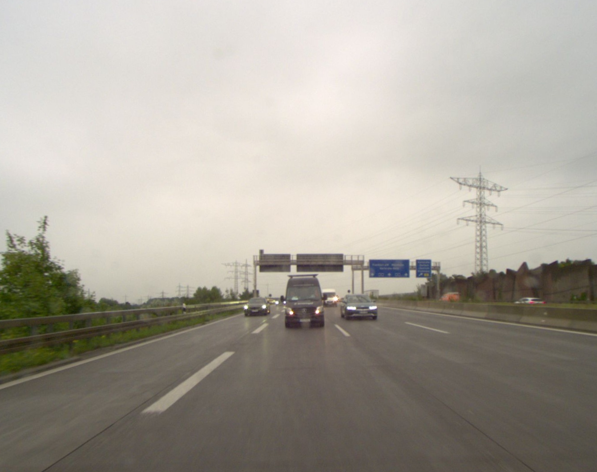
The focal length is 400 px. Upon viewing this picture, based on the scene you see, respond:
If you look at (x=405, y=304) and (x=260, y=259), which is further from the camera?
(x=260, y=259)

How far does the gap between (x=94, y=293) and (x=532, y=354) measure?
19.6 metres

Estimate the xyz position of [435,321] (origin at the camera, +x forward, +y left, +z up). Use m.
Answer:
(22.27, -7.66, -4.80)

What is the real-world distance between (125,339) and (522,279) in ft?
190

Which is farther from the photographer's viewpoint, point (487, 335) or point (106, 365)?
point (487, 335)

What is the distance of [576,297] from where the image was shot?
1812 inches

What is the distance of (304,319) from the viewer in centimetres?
2092

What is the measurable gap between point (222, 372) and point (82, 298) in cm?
1619

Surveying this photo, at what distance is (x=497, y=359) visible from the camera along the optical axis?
31.3 ft

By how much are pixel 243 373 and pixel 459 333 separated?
10485 millimetres

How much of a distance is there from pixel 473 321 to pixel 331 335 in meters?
9.84

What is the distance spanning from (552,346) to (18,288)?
70.5ft

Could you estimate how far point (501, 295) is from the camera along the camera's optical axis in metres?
63.6

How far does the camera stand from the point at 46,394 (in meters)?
7.05

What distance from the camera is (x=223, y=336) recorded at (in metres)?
16.7

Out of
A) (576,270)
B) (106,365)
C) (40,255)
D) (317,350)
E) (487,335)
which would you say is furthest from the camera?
(576,270)

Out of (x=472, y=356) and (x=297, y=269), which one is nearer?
(x=472, y=356)

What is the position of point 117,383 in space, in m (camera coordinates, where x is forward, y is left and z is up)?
(7.95, 3.73, -3.01)

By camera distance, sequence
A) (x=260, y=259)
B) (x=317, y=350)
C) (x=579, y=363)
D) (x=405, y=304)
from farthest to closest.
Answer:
(x=260, y=259)
(x=405, y=304)
(x=317, y=350)
(x=579, y=363)

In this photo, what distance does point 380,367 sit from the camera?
897 cm

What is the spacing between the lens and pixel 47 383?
318 inches

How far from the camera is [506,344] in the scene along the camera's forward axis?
1212 cm

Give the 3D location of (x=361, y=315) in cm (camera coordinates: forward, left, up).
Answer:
(2654, -418, -530)
